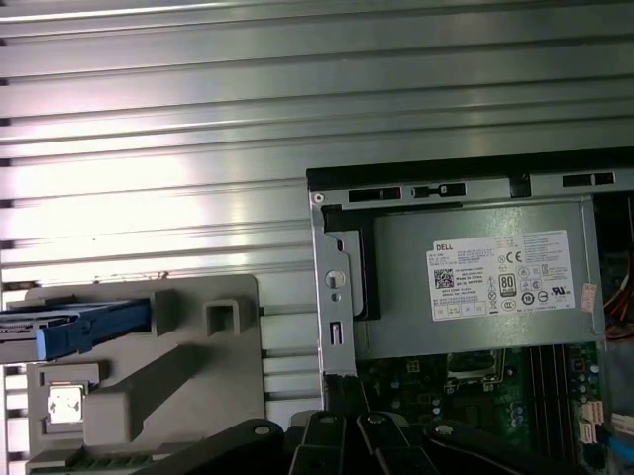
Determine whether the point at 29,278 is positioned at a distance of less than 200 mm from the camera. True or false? False.
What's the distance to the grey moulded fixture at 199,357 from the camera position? Approx. 361 mm.
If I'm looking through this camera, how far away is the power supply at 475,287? Approx. 209 mm.
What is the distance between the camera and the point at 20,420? Approx. 364 mm.
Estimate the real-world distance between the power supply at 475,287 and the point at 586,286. Approx. 60 mm.
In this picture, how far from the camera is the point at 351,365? Approx. 194 mm.
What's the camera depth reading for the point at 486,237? Approx. 210 mm.
